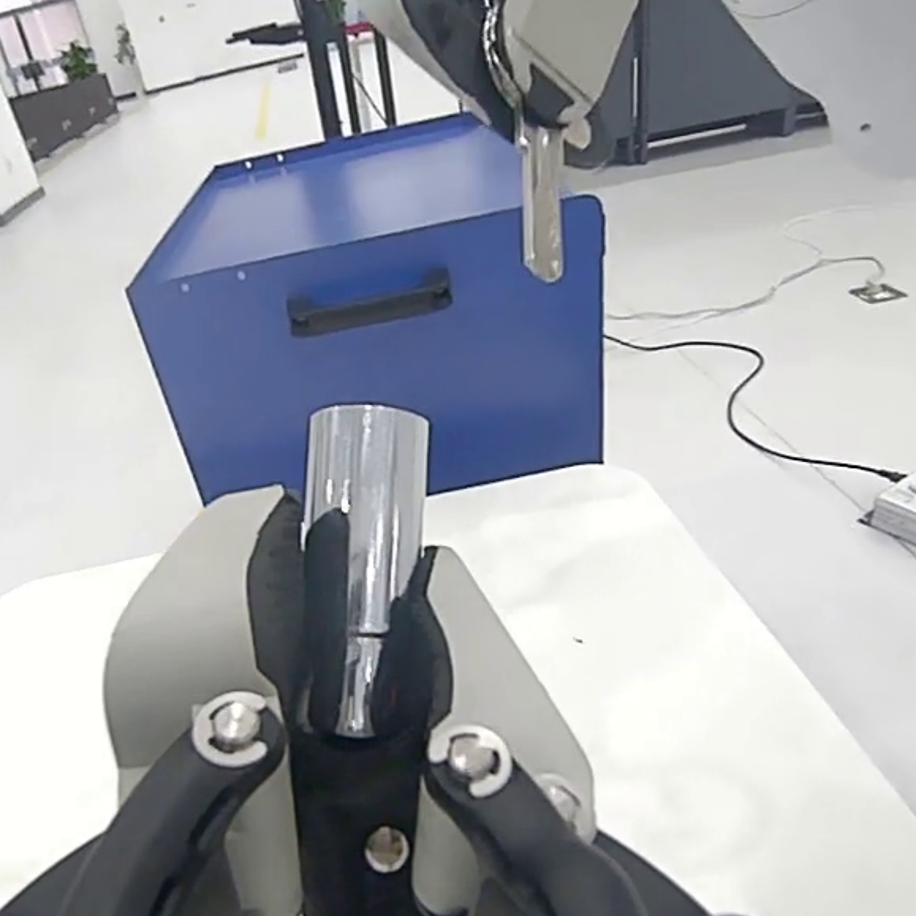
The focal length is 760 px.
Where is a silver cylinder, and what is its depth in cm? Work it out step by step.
Pixel: (366, 453)
Edge pixels: (350, 736), (370, 406)
Span in pixels = sqrt((370 - 350)**2 + (736 - 406)**2) = 331 px
Physical span ~ 5.1 cm
Distance = focal length * physical span / span in pixels = 760 * 5.1 / 331 = 11.7 cm
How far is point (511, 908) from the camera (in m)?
0.08
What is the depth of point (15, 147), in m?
5.66
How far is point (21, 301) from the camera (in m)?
3.87
